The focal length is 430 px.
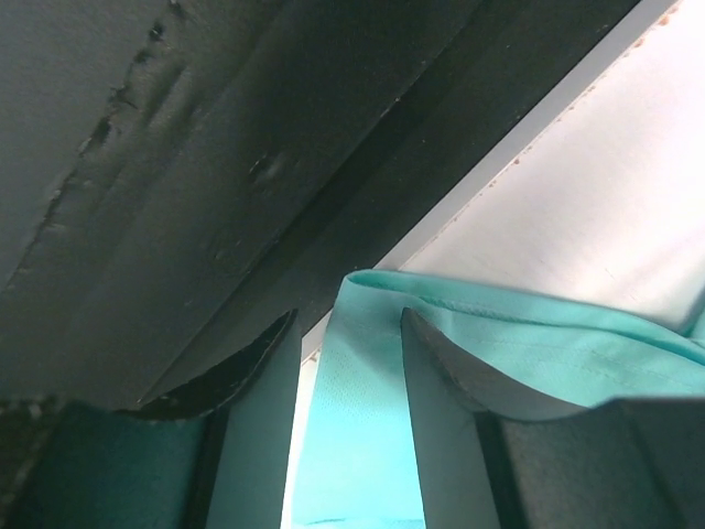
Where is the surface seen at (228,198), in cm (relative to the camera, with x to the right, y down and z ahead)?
(-3.7, -2.1, 12.8)

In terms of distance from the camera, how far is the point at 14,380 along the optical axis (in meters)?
0.161

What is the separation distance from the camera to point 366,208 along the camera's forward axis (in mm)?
134

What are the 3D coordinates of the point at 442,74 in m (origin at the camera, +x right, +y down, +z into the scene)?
(0.024, -0.052, 0.114)

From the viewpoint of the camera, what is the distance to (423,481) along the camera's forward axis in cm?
11.2

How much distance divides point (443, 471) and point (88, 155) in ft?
0.401

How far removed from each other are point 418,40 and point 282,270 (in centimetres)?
7.9

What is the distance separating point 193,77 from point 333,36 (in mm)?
38

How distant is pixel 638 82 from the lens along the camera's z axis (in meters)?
0.118

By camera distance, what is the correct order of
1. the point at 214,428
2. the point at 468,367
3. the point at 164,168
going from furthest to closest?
1. the point at 164,168
2. the point at 468,367
3. the point at 214,428

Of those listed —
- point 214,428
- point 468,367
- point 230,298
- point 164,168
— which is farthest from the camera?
point 230,298

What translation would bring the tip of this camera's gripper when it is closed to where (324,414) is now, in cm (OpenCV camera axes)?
(-1.1, 4.3, 3.0)

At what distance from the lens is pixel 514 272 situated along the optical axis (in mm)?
147

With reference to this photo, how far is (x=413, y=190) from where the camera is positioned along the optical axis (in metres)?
0.132

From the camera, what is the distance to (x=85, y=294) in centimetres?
14.3

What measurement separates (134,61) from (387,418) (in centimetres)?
15.3

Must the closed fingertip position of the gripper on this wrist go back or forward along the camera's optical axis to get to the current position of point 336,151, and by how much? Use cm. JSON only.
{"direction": "back", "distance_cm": 2.6}

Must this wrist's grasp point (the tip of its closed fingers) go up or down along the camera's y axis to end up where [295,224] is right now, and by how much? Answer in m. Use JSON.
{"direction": "up", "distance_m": 0.032}

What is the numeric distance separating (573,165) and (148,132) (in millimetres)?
123

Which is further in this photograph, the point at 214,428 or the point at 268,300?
the point at 268,300

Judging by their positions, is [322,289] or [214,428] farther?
[322,289]

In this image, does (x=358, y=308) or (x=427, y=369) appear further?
(x=358, y=308)

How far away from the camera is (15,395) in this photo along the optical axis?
0.164 m

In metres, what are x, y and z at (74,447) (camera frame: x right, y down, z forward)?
(-0.024, 0.015, 0.036)

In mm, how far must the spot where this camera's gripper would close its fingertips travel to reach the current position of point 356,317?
4

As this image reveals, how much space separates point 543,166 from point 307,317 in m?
0.092

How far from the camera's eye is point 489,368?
9.5 cm
